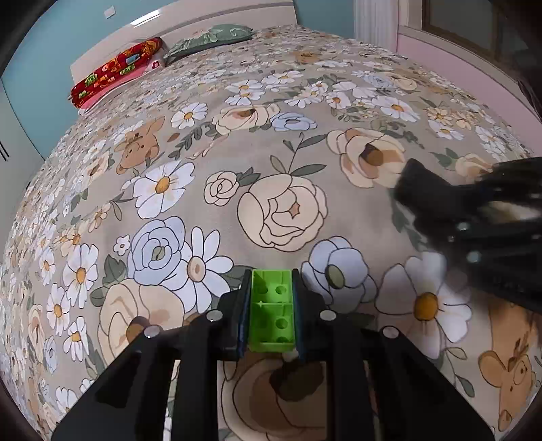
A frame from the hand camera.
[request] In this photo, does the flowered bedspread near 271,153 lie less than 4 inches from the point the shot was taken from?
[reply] no
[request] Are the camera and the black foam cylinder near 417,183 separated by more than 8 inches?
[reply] no
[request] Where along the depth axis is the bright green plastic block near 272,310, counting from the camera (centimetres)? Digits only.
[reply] 9.4
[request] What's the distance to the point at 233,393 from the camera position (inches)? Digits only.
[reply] 3.5
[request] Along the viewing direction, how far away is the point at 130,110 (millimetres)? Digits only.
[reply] 421
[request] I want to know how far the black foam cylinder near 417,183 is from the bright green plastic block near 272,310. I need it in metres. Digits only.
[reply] 0.123
